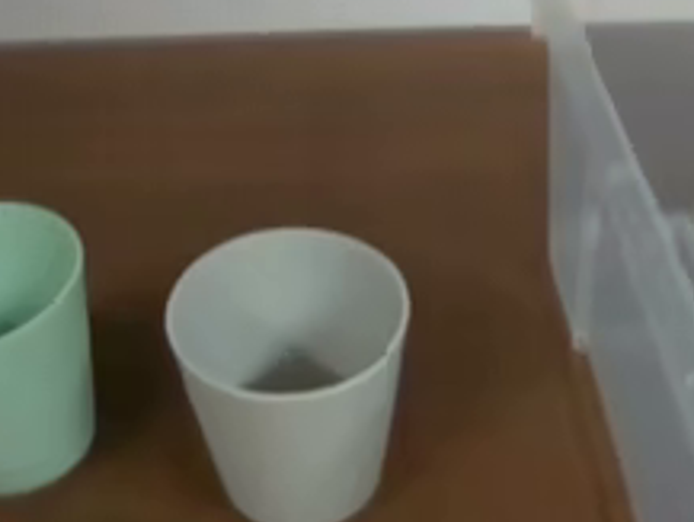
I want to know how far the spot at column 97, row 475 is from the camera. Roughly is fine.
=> 39 cm
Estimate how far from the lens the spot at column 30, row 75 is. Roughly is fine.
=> 62 cm
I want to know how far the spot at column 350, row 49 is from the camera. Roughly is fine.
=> 63 cm
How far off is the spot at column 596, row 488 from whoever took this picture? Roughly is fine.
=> 37 cm
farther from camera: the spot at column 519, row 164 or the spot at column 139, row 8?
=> The spot at column 139, row 8
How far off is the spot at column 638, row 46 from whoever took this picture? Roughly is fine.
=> 42 cm
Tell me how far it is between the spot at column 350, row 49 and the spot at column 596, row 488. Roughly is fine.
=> 34 cm
